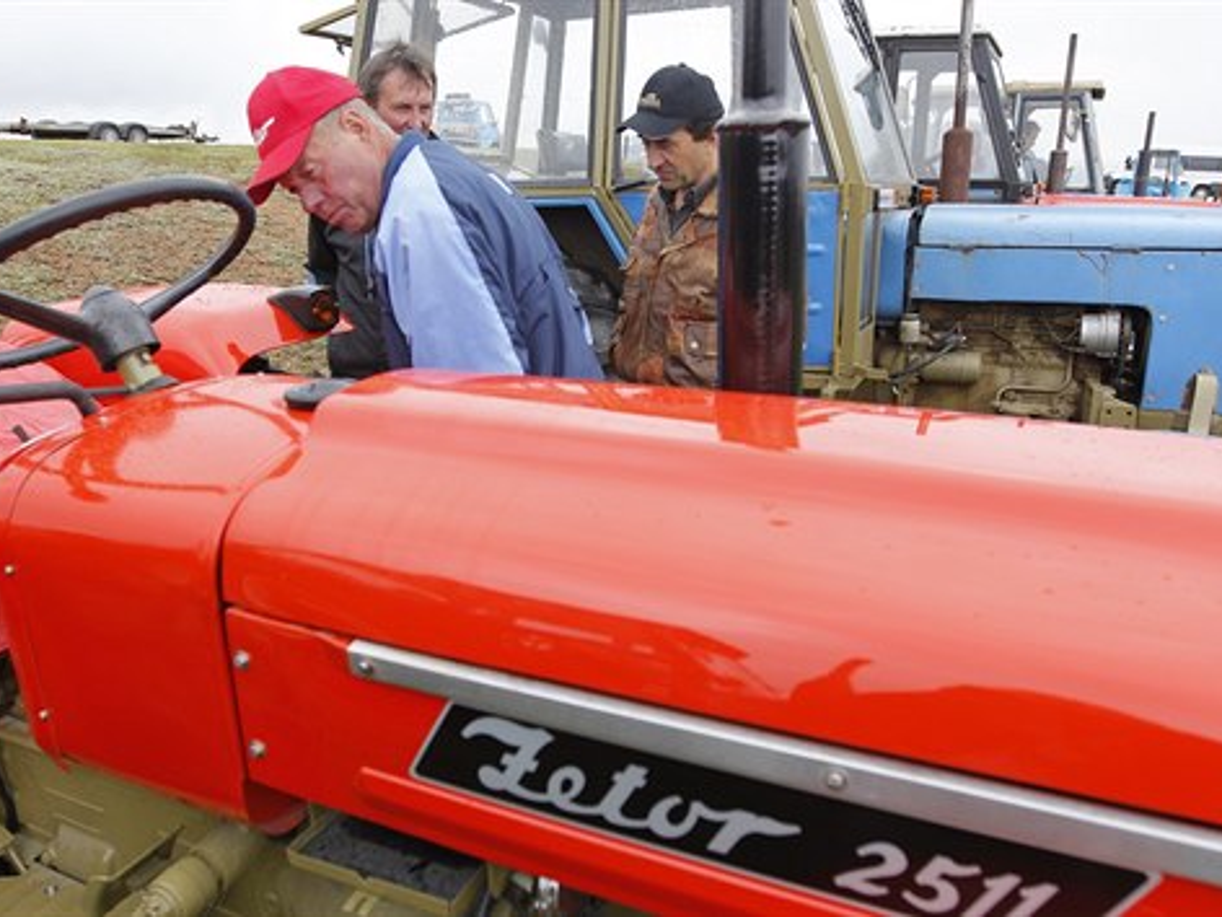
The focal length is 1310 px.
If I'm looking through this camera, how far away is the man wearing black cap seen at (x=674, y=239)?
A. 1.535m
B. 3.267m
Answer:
B. 3.267m
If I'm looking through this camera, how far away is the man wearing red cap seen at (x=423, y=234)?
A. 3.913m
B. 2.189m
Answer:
B. 2.189m
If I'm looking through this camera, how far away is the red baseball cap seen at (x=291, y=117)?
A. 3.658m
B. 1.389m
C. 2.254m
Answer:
C. 2.254m
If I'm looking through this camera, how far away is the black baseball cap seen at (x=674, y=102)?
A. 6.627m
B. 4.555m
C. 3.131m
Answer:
C. 3.131m
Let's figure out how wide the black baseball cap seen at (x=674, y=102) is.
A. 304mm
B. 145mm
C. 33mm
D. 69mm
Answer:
B. 145mm
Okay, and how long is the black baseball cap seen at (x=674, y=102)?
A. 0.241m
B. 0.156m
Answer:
A. 0.241m
